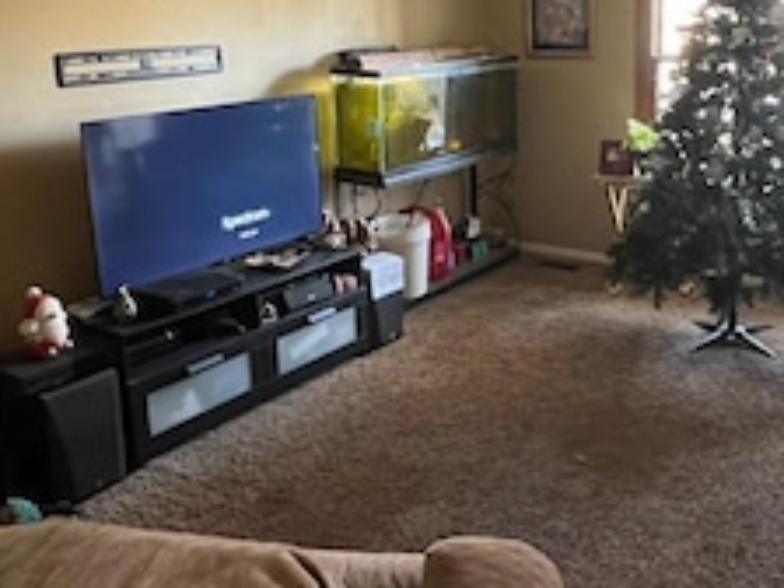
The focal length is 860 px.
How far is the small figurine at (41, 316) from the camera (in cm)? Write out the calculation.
Edges: (40, 286), (40, 356)
Physical size ≈ 22.5 cm
Apparent size = 356 − 286 = 70 px
Distance from the camera = focal length × physical size ÷ apparent size = 860 × 22.5 ÷ 70 = 276.4 cm
